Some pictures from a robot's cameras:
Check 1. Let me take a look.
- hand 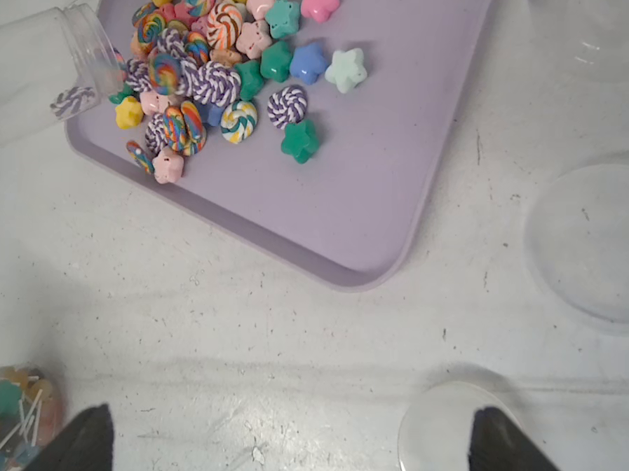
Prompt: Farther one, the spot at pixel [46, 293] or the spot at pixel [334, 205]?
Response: The spot at pixel [46, 293]

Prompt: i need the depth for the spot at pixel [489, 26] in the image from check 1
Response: 23.3 centimeters

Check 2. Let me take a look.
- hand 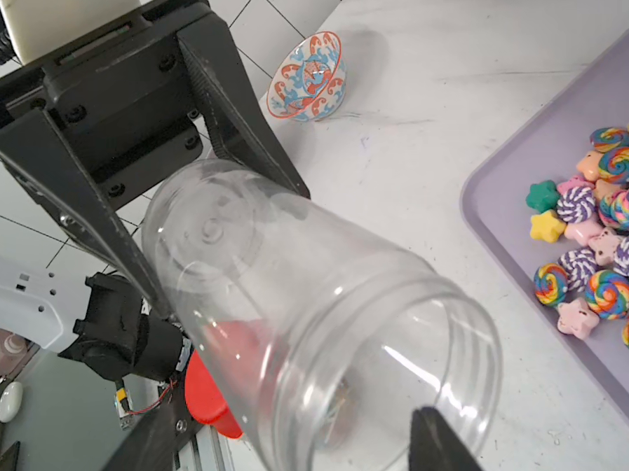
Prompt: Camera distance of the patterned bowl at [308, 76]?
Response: 60.6 centimeters

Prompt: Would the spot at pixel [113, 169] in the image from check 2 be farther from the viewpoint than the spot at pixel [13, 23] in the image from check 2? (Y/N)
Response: Y

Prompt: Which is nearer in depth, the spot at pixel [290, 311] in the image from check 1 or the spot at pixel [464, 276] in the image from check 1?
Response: The spot at pixel [464, 276] in the image from check 1

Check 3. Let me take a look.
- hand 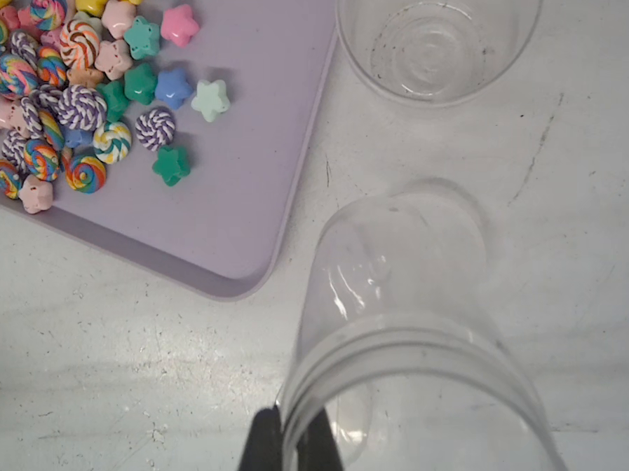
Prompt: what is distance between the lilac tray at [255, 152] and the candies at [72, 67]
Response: 12.7 centimeters

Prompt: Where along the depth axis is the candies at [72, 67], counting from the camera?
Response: 27.8 centimeters

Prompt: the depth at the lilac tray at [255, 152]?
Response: 28.3 centimeters

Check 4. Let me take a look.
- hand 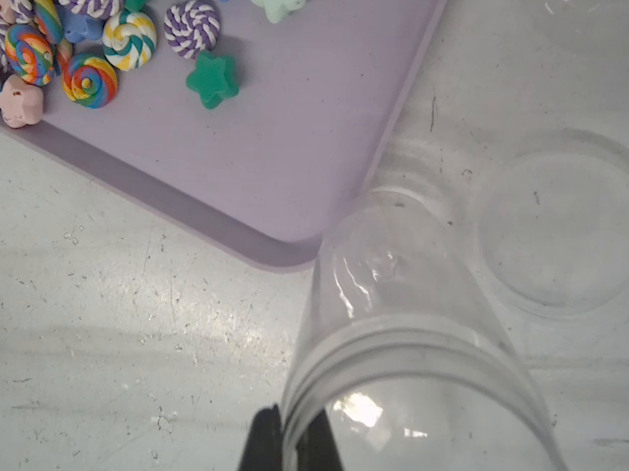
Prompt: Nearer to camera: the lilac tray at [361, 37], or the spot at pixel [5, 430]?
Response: The lilac tray at [361, 37]

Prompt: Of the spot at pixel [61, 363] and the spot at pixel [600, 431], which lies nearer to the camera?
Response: The spot at pixel [600, 431]

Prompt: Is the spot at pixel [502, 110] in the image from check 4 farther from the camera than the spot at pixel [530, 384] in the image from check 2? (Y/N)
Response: N

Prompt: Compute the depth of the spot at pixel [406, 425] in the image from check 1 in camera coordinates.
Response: 24.8 centimeters

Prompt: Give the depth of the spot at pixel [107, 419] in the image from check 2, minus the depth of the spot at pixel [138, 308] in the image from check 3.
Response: 33.7 centimeters

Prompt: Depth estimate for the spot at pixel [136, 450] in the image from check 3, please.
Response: 33.4 centimeters

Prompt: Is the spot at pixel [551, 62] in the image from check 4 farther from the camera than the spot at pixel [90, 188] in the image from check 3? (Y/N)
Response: N

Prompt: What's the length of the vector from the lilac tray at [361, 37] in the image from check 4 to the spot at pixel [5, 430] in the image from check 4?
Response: 28.8 centimeters

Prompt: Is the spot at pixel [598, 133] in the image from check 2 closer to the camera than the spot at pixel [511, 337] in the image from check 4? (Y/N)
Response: N

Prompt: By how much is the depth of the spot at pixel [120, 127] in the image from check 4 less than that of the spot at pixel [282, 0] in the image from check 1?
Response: 5.0 centimeters

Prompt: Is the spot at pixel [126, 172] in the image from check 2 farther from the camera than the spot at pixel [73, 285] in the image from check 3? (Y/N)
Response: N

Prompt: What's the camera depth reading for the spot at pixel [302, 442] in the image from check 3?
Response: 8.6 centimeters

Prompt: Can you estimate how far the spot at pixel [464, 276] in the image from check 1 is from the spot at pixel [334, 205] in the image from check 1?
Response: 7.7 centimeters

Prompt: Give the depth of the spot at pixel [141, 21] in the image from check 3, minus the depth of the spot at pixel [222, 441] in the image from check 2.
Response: -23.6 centimeters

